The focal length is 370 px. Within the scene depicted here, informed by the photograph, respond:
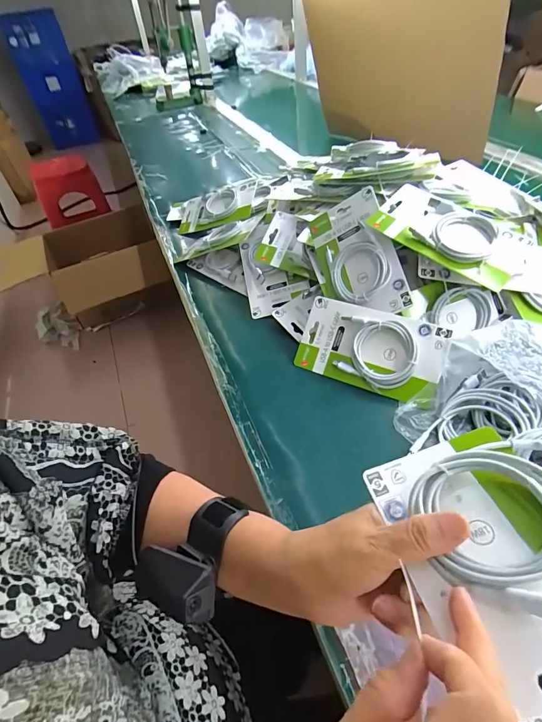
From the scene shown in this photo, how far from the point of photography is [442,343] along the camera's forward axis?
43.9cm

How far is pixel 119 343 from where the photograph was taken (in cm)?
179.6

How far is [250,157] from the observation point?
114.7 cm

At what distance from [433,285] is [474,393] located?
144 mm

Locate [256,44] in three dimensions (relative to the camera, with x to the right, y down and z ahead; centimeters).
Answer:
(-7.9, -170.9, 199.5)

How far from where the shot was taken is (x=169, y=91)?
166.0cm

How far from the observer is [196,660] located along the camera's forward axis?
0.34m

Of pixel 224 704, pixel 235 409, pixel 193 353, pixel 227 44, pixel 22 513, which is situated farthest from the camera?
pixel 227 44

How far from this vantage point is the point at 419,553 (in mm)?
215

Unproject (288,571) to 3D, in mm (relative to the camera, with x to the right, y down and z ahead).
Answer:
(11, 136, 238)

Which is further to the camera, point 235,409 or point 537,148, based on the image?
point 537,148

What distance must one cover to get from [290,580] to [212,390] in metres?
1.68

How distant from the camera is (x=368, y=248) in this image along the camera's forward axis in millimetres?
481

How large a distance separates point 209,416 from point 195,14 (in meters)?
1.75

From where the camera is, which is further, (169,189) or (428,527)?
(169,189)

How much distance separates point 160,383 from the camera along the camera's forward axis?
1.88 metres

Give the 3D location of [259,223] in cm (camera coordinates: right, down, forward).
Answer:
(-2.1, -25.3, 67.9)

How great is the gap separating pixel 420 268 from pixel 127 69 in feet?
7.87

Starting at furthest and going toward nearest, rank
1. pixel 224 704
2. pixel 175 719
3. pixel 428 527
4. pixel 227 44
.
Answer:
pixel 227 44
pixel 224 704
pixel 175 719
pixel 428 527

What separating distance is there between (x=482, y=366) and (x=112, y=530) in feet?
1.42

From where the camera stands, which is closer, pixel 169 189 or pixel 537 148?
pixel 169 189

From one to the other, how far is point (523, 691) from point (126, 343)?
183.9 centimetres

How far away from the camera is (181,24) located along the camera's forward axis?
1484 millimetres
